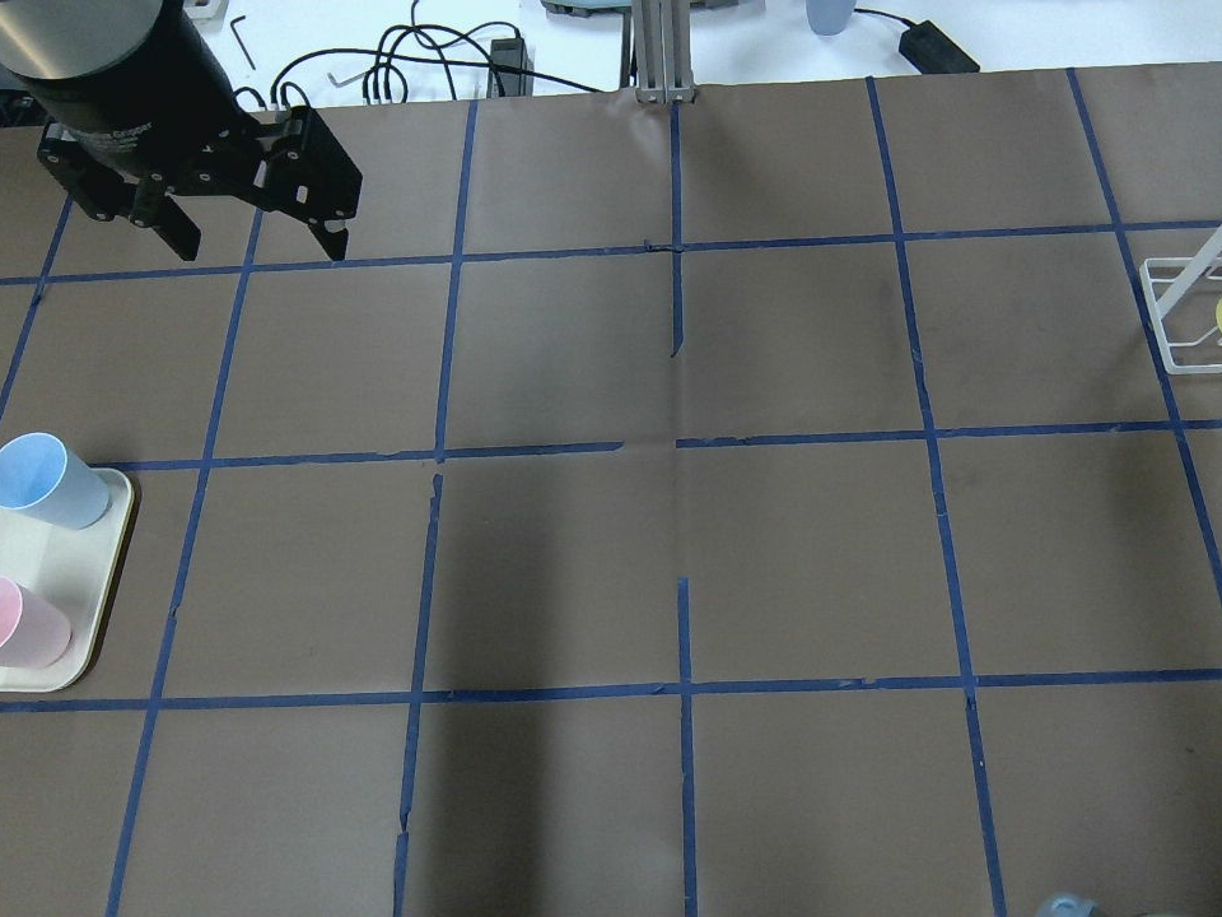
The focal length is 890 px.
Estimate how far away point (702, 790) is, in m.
0.747
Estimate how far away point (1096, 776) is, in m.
0.739
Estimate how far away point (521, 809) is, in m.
0.749
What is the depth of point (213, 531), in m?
0.871
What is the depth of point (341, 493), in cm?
88.3
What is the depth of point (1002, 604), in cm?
80.1
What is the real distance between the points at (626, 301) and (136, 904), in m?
0.705
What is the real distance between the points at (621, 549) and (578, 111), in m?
0.564
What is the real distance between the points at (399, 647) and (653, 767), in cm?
25.6
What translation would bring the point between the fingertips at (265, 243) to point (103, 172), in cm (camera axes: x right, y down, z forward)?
-6.6, -2.7, -4.9
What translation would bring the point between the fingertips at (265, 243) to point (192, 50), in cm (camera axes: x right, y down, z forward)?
3.0, -5.2, -14.1
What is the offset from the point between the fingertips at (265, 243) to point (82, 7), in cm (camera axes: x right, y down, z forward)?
1.6, -4.4, -19.5
